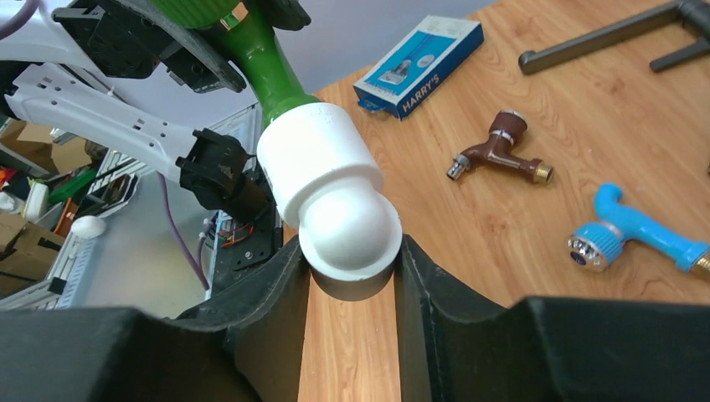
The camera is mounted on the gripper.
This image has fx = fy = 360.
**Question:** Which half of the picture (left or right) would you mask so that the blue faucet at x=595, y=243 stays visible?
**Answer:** left

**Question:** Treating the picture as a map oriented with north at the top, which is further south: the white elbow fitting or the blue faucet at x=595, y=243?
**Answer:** the blue faucet

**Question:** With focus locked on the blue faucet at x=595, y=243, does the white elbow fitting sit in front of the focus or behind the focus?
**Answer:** in front of the focus

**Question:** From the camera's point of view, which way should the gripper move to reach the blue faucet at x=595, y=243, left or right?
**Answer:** right

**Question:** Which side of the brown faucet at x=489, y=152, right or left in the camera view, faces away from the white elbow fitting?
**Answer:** right

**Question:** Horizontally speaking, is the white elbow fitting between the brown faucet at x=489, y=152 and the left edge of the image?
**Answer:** yes

